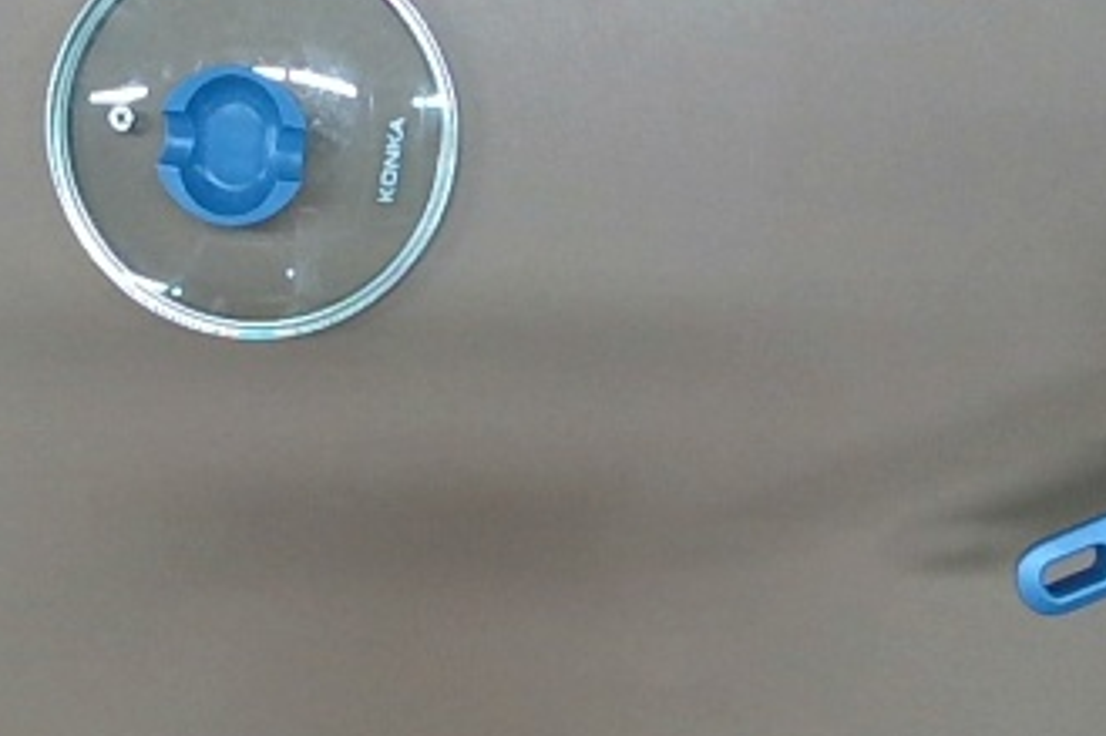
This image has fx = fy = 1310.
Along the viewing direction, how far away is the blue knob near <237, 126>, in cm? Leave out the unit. 50.2
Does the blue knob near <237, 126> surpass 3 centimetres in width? yep
